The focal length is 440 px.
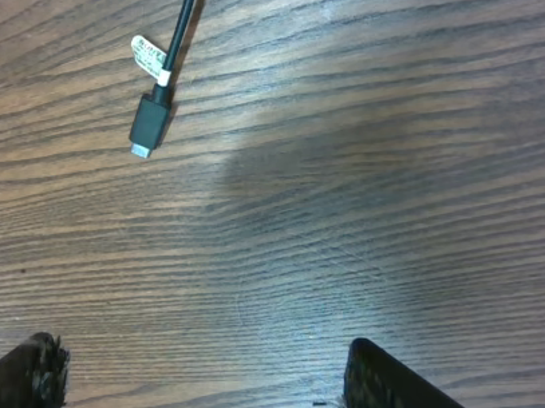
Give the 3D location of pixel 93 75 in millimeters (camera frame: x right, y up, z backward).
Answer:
(-76, 55, -174)

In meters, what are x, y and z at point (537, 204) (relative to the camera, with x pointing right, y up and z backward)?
(0.094, 0.000, -0.170)

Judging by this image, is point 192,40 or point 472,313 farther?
point 472,313

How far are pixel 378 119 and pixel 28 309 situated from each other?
0.651 feet

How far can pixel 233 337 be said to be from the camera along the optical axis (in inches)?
8.11

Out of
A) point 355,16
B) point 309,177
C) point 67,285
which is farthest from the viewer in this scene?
point 67,285

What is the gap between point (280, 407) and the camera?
0.706 ft

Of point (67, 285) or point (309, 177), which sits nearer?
point (309, 177)

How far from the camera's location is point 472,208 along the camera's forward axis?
6.81 inches

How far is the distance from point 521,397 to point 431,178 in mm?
102

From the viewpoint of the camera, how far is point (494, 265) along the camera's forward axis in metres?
0.179

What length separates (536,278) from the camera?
0.586 ft

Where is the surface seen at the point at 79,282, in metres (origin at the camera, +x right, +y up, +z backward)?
(-0.097, -0.040, -0.209)

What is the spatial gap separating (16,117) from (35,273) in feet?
0.266

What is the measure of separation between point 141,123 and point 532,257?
0.158 metres

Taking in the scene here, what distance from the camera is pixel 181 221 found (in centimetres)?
19.0

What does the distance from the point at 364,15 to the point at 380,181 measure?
0.060 meters

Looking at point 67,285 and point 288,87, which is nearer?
point 288,87

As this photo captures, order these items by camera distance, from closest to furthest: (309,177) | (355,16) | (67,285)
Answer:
(355,16) < (309,177) < (67,285)

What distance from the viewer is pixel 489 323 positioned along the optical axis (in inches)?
7.34

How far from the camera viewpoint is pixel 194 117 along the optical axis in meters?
0.175

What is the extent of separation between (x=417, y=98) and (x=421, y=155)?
2.1 centimetres

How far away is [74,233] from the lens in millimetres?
200
